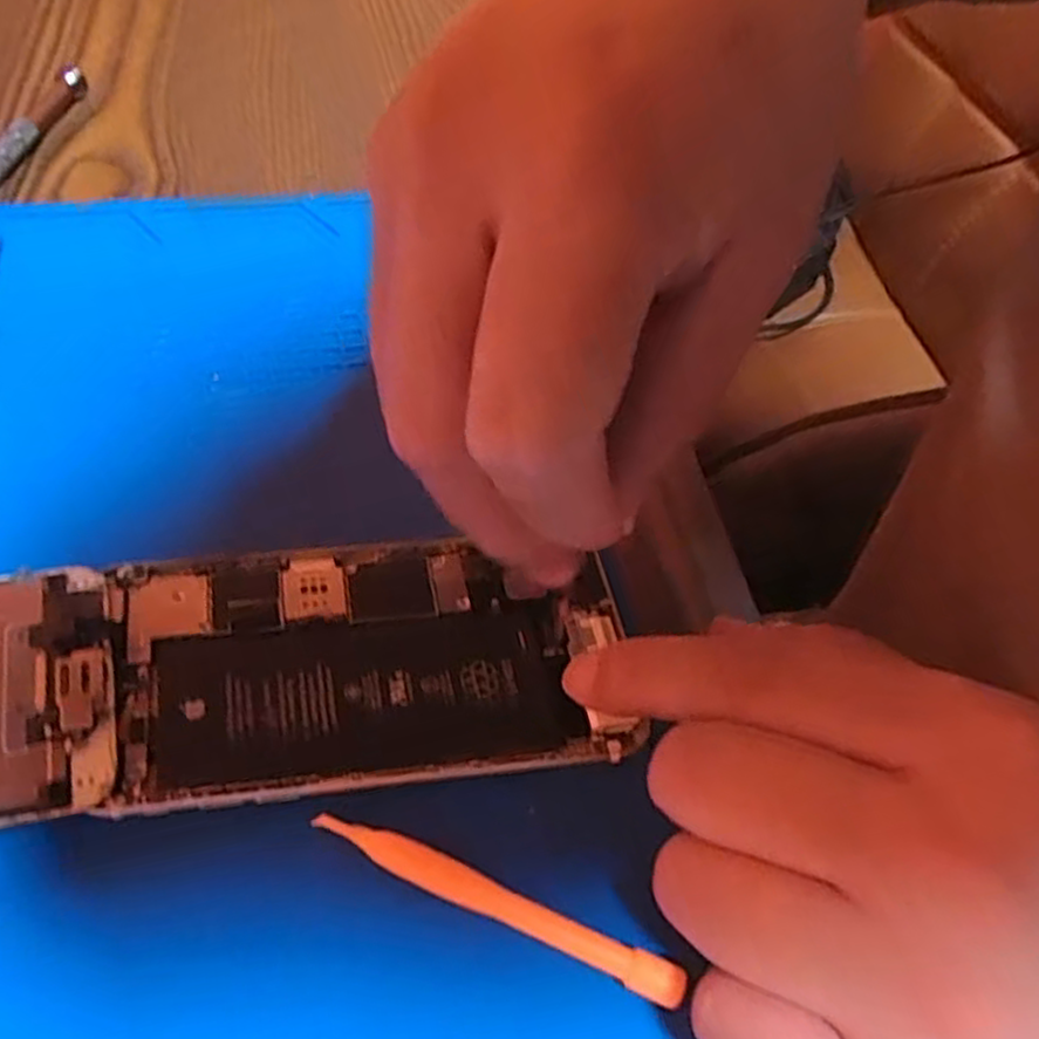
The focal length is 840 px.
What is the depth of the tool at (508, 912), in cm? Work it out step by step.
Edges: (319, 814), (686, 995)
Physical span parallel to the image plane ≈ 8.8 cm
Apparent span = sqrt((686 - 319)^2 + (995 - 814)^2) = 409 px
Distance from the camera = focal length * physical span / apparent span = 840 * 8.8 / 409 = 18.1 cm
